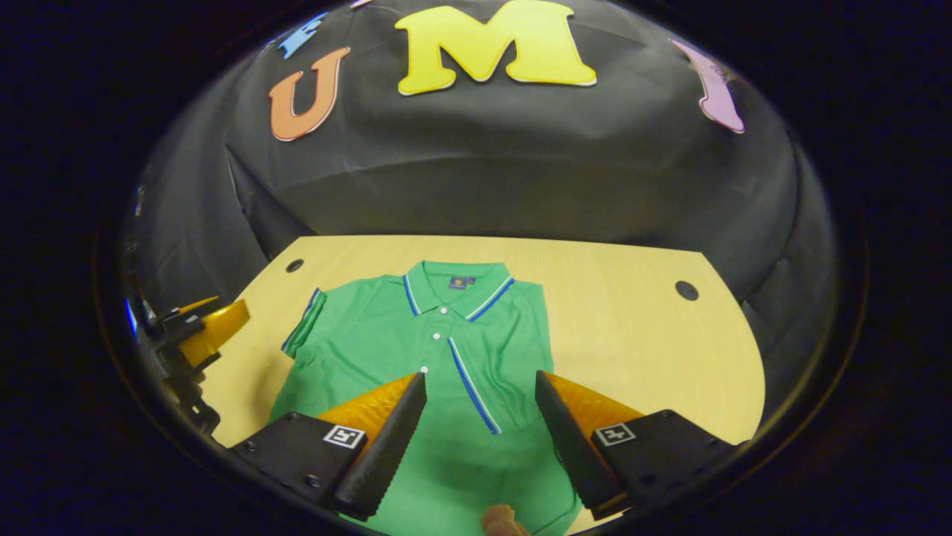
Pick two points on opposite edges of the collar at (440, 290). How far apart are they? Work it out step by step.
Physical size: about 15.5 cm
Opposite edges: (406, 289), (503, 292)
Apparent size = sqrt((503 - 406)^2 + (292 - 289)^2) = 97 px
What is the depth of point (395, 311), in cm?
34.3
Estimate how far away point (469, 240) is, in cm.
49.6
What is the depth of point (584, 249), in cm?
44.1
